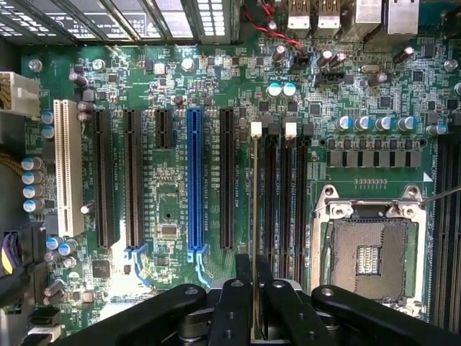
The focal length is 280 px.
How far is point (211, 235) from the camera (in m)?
0.19
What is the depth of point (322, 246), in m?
0.19
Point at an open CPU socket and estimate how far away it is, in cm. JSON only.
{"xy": [368, 256], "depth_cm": 19.1}
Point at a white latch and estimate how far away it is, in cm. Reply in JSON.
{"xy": [255, 130], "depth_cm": 16.9}
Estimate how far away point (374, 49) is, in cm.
18.0
